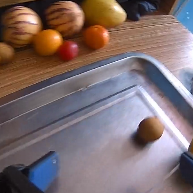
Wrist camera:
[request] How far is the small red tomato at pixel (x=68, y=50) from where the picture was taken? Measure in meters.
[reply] 0.247 m
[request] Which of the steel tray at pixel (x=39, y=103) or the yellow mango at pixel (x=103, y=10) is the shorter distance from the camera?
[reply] The steel tray
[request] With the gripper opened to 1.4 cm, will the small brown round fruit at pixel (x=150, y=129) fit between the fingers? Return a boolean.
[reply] False
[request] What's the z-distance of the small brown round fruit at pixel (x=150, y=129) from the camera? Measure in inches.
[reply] 8.2 in
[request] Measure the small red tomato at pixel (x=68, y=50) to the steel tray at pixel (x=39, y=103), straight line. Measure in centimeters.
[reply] 7.9 cm
